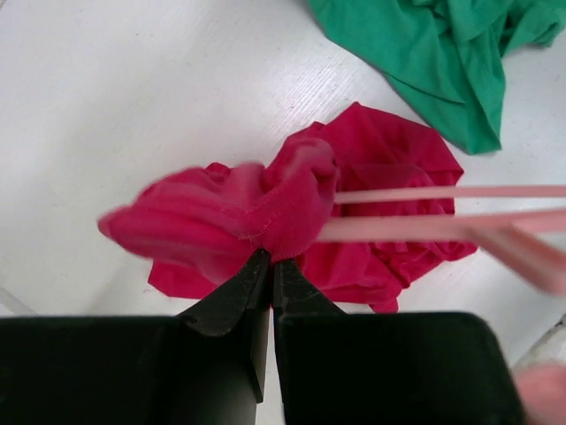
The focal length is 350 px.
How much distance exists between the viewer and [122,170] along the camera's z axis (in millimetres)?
392

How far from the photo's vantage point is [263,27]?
362 mm

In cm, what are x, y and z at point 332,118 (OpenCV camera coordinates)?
(4.9, -10.5, 36.7)

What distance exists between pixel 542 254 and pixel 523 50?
32.3 centimetres

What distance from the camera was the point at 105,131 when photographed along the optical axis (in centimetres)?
38.8

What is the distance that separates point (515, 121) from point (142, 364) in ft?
1.385

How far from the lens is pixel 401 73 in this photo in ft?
1.142

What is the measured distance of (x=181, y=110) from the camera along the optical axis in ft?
1.243

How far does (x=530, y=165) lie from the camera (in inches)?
14.02

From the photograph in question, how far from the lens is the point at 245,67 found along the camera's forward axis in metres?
0.368

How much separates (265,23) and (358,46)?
100 mm

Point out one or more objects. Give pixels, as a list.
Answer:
- raised fabric (296, 204)

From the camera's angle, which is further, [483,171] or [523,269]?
[483,171]

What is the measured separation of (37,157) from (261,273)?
410mm

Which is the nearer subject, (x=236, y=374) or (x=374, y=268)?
(x=236, y=374)

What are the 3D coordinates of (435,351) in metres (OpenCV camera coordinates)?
(0.014, 0.012, 0.031)

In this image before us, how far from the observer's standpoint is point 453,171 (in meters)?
0.351

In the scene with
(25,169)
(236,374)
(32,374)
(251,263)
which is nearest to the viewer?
(32,374)
